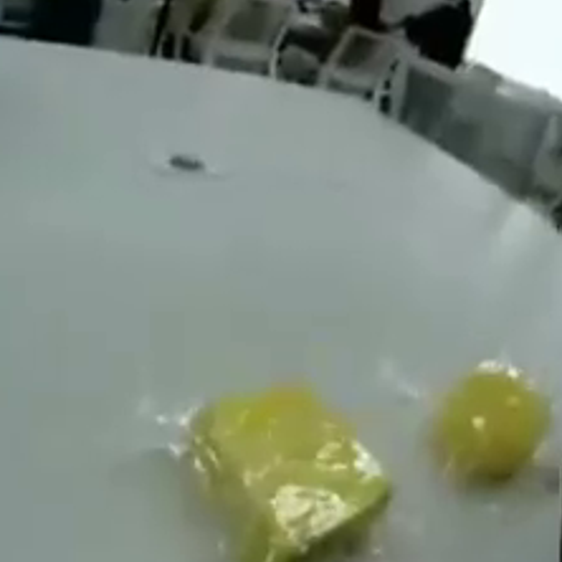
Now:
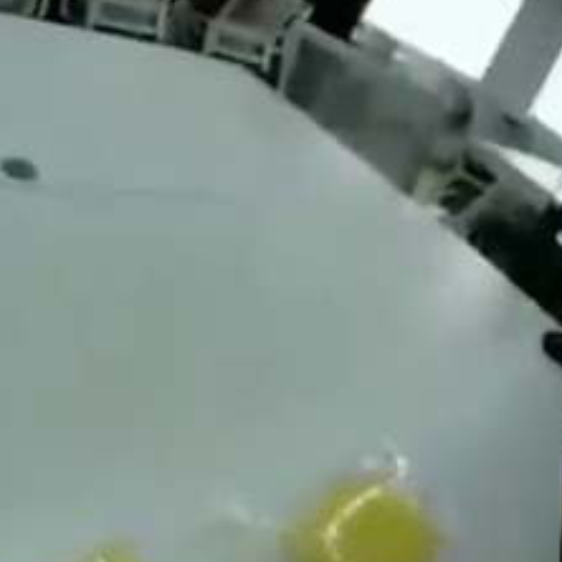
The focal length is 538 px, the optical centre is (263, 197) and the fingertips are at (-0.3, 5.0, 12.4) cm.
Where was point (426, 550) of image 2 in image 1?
[542, 424]
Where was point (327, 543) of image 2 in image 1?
[470, 410]
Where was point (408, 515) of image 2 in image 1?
[528, 394]
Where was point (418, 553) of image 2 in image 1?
[537, 420]
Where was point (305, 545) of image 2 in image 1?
[451, 413]
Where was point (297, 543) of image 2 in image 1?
[445, 412]
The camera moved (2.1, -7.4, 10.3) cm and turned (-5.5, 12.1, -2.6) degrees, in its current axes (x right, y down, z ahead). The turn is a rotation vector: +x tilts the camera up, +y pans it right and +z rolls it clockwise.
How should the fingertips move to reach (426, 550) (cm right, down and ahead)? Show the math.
Match in image 1: (542, 424)
Lens distortion: too large to triangulate
Depth ≈ 24.7 cm
Right of the camera ≈ 9.3 cm
Down from the camera ≈ 20.1 cm
Offset = (right, down, depth) - fingertips = (9.3, 20.1, 24.7) - (-0.3, 5.0, 12.4) = (9.6, 15.1, 12.3) cm
Between the fingers? no
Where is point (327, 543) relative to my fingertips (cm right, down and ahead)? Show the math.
Match in image 1: (470, 410)
Lens distortion: too large to triangulate
Depth ≈ 23.5 cm
Right of the camera ≈ 3.3 cm
Down from the camera ≈ 17.9 cm
Offset = (right, down, depth) - fingertips = (3.3, 17.9, 23.5) - (-0.3, 5.0, 12.4) = (3.6, 12.9, 11.1) cm
Between the fingers? no
